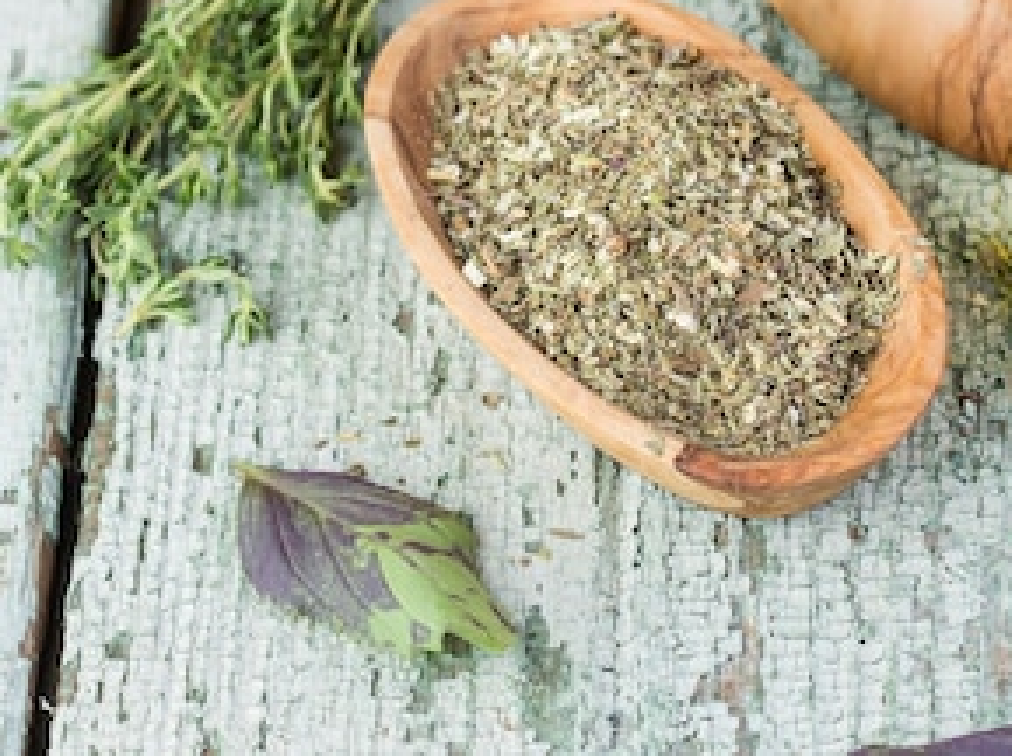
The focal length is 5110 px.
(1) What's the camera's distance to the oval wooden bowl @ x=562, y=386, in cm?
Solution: 90.0 centimetres
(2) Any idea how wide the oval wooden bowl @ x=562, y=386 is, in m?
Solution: 0.072 metres
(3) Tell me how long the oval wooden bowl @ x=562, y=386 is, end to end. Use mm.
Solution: 115 millimetres
